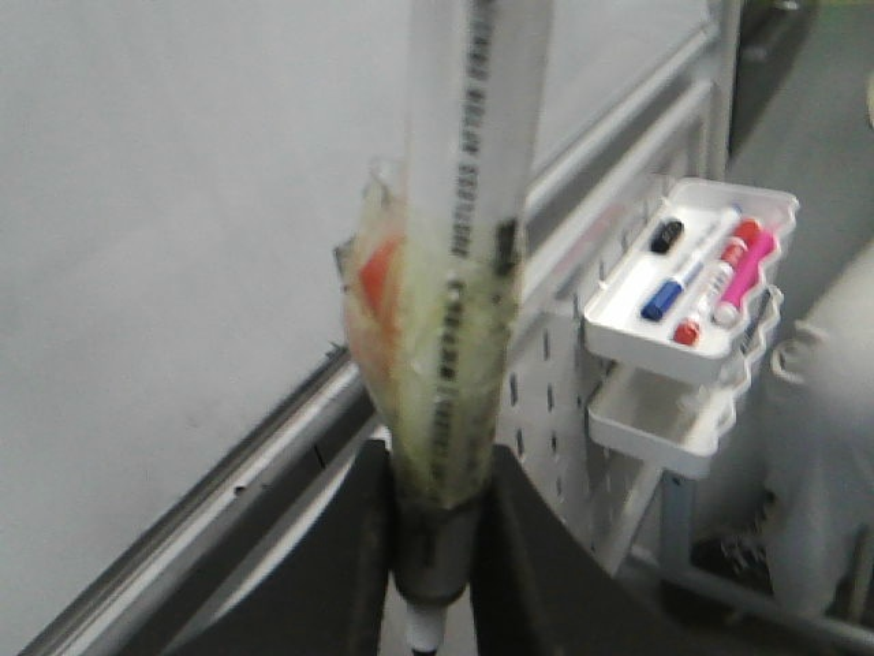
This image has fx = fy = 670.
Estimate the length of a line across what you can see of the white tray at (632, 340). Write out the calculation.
Physical span ≈ 9.6 cm
Opposite edges: (635, 243), (754, 307)
Span in the image = √((754 − 635)² + (307 − 243)²) = 135 px
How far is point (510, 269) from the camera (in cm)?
7.8
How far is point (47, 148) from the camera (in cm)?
13.2
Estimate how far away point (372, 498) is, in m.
0.091
